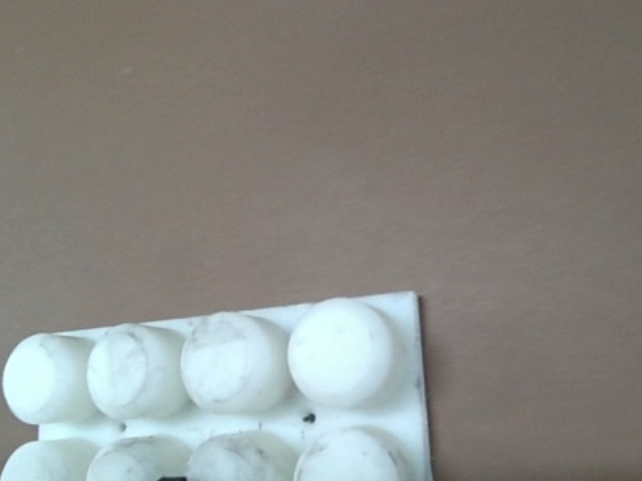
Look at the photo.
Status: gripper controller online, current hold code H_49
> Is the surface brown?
Yes, the surface is brown.
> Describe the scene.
A white piece with rows of rounded, knob-like bumps lies at the lower left on a plain brown surface. The bumps have some grey smudges, and there is a small dark spot between them. The rest of the surface is mostly bare.
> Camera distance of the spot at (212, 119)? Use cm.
~20.5 cm.
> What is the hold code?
H_49
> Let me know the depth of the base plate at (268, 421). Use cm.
~17.3 cm.
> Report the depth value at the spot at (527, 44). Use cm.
~16.9 cm.
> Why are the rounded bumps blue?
The rounded bumps aren't blue; they are white with some grey smudges.
